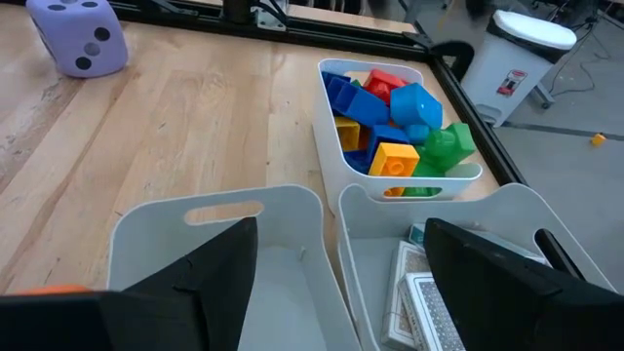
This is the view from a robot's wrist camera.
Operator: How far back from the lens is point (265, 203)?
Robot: 0.260 meters
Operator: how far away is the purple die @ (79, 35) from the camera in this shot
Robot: 0.364 meters
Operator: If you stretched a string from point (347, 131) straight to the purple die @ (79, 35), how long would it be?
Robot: 0.333 meters
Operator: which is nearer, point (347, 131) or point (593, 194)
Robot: point (347, 131)
